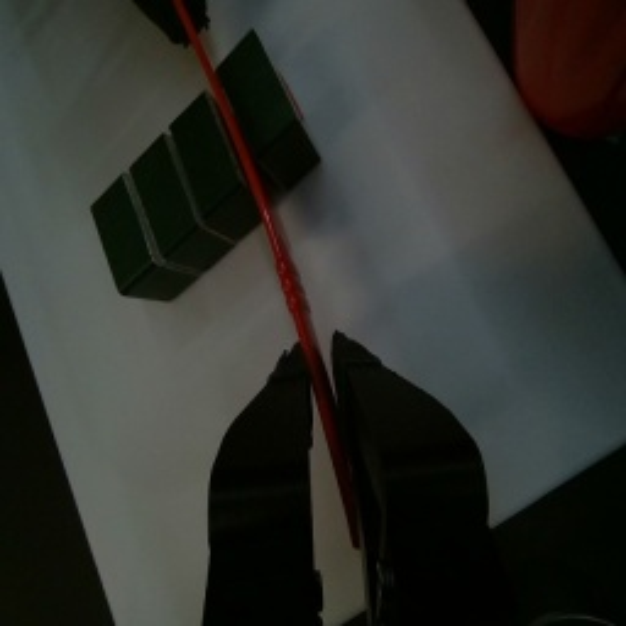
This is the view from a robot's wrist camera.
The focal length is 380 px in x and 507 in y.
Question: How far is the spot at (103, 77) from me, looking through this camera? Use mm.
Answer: 221 millimeters.

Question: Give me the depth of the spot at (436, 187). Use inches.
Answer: 6.7 inches.

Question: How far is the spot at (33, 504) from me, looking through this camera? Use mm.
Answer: 227 millimeters.

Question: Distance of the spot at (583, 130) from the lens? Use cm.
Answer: 14.3 centimeters.

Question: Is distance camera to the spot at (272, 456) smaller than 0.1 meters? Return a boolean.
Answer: True

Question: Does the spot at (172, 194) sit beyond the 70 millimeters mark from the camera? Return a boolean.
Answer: True

